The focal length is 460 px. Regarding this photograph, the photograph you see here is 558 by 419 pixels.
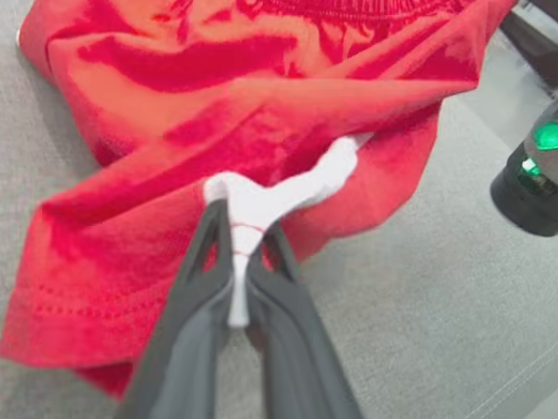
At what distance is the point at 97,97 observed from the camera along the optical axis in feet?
0.578

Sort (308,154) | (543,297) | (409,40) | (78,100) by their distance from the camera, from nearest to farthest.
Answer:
(308,154)
(78,100)
(409,40)
(543,297)

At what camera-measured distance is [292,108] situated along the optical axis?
5.48 inches

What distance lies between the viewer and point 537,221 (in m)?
0.225

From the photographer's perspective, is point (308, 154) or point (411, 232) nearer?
point (308, 154)

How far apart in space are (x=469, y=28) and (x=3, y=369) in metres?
0.220

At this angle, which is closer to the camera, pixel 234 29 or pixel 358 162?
pixel 358 162

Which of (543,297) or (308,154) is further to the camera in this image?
(543,297)

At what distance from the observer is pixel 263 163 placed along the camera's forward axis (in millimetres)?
138

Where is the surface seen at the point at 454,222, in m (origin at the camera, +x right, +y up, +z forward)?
(0.129, -0.009, 0.360)

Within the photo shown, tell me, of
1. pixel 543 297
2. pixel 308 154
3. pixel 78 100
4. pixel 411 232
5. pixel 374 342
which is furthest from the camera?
pixel 543 297

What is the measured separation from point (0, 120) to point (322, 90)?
145 mm

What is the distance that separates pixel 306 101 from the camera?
0.142m

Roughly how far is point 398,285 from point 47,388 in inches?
7.92

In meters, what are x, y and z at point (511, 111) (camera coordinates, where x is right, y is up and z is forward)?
(0.968, 0.413, 2.019)

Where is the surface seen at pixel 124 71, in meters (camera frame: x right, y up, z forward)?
(-0.067, 0.060, 0.190)

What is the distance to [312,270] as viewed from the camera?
246 mm

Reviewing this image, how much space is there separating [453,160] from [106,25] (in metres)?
0.332

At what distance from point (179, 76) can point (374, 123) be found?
89 millimetres

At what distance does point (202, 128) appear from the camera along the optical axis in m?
0.133

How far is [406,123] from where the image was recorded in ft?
0.571

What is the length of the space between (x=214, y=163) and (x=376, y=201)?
0.185 feet

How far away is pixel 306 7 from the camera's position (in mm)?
218
